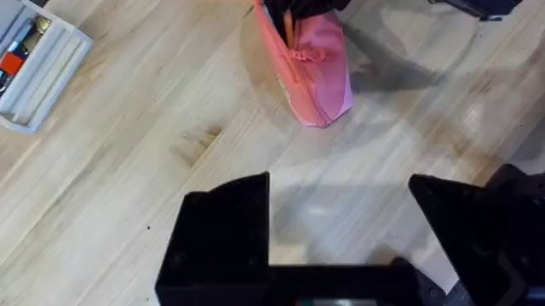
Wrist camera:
Determine whether the tray near 34,68 is positioned farther from the camera than point 527,103.
Answer:
yep
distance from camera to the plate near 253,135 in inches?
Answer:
plate not visible
Find the bag. Give the pixel, then the depth in inches.
Answer:
313,68, 14.1 in
